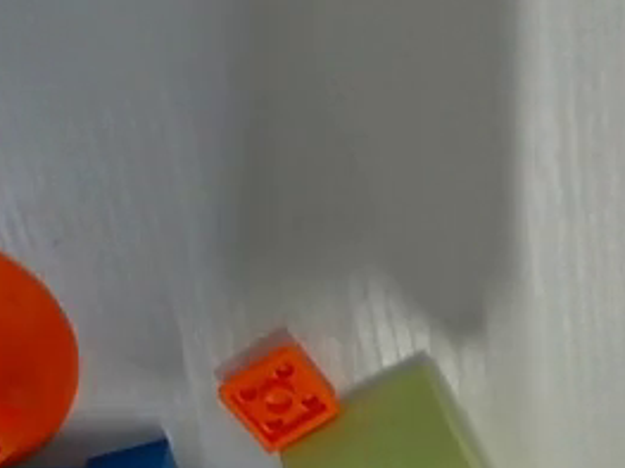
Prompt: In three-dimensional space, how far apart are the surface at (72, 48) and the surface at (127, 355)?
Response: 5.3 cm

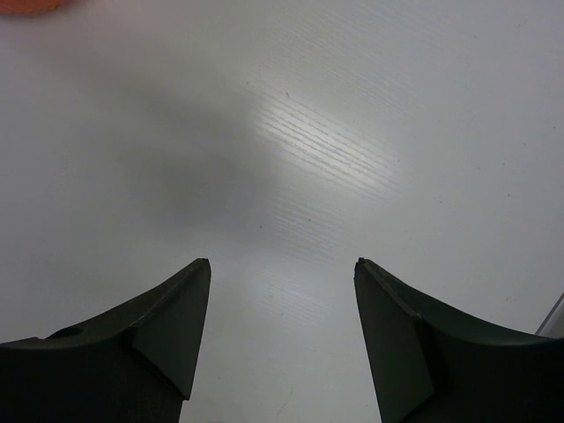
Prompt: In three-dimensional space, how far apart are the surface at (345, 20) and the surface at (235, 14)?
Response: 8.0 cm

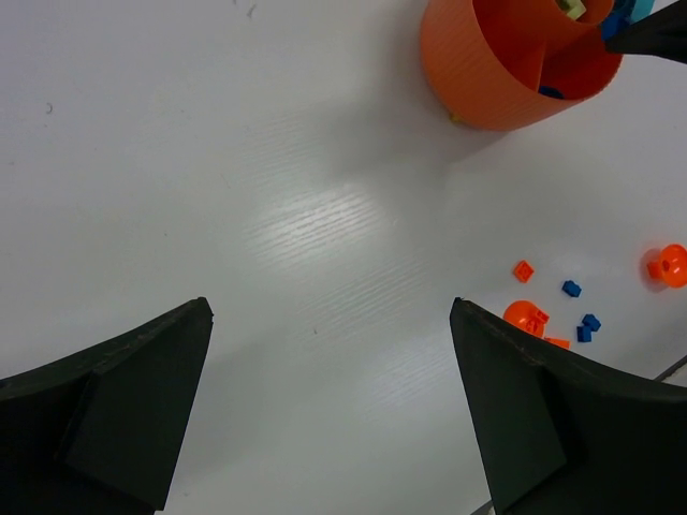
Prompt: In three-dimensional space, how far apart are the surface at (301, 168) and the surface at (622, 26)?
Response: 26.2 cm

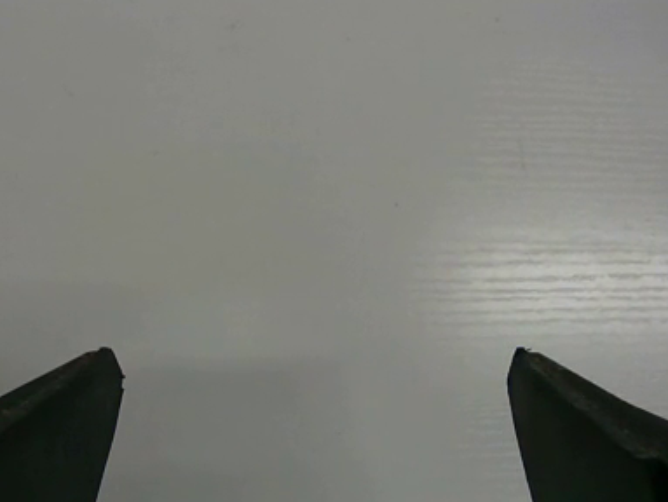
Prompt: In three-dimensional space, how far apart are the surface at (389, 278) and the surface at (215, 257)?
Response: 7.5 cm

